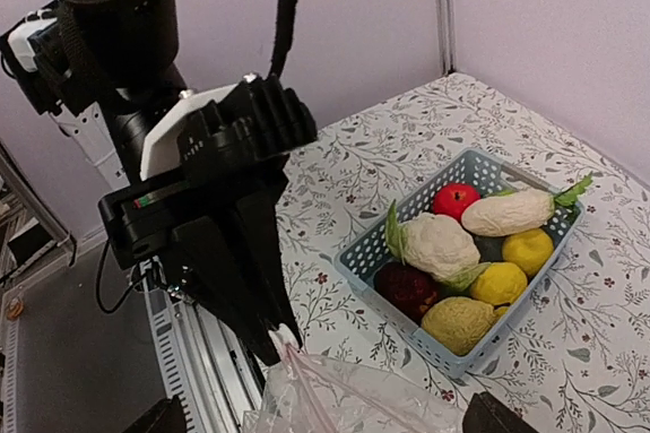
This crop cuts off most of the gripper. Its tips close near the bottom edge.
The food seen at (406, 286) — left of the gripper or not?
no

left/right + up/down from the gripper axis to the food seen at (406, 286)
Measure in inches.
right by 4.0 and down by 6.7

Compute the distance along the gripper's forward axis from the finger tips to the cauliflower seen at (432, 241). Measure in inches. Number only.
13.0

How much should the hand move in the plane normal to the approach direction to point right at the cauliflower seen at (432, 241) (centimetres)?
right by 13.4 and down by 12.2

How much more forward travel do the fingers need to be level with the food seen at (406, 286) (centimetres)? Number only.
30.6

